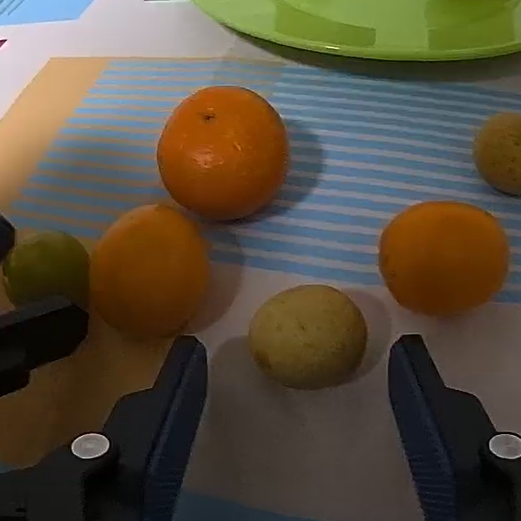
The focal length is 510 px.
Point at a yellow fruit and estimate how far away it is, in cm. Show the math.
Position in the image: (309, 336)
Edges: (246, 337), (368, 337)
Span in pixels = 368 - 246 = 122 px
Real span ≈ 2.9 cm
Depth = focal length · real span / span in pixels = 510 · 2.9 / 122 = 12.1 cm
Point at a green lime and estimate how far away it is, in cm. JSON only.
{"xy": [44, 265], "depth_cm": 13.2}
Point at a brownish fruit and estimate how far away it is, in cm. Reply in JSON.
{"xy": [513, 152], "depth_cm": 15.0}
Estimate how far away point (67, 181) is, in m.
0.18
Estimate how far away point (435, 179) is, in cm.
17.1
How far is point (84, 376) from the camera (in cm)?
13.3
